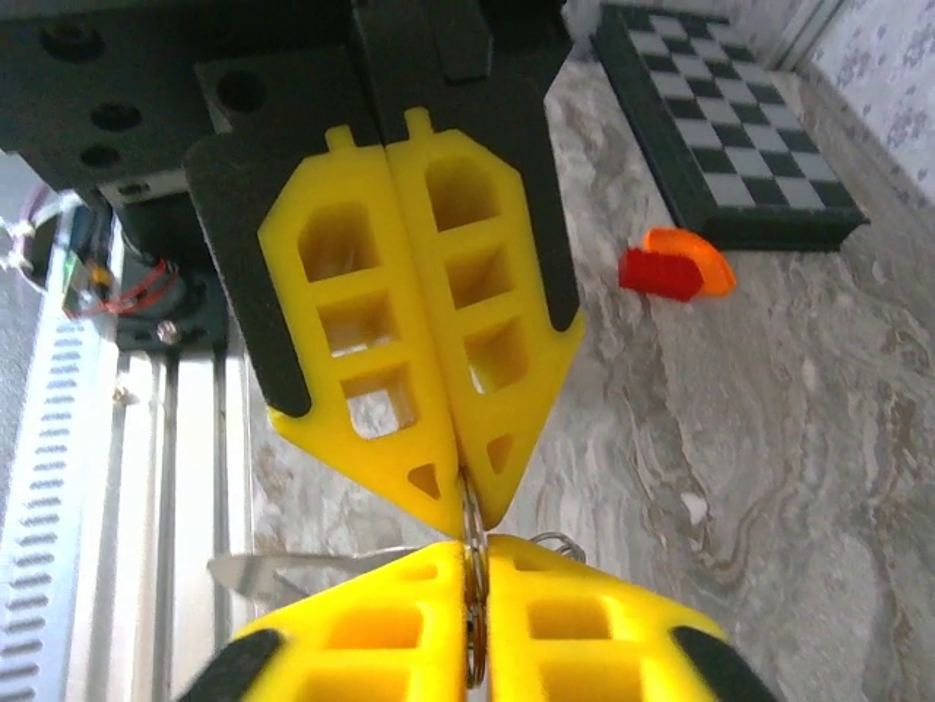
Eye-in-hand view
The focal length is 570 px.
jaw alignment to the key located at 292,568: Left: 0.103 metres and down: 0.183 metres.
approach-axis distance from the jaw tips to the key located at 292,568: 0.176 metres.
